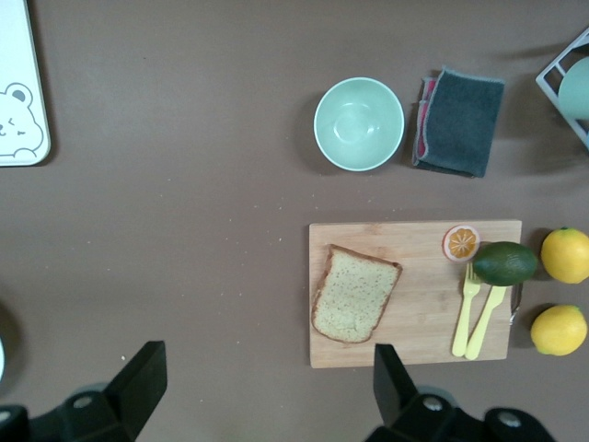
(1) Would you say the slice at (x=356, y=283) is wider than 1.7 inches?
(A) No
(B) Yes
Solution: B
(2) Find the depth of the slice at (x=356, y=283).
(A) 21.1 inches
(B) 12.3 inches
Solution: A
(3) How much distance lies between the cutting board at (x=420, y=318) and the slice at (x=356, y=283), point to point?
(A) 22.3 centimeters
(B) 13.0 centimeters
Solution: B
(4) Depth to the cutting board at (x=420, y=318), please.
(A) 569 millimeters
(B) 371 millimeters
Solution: A
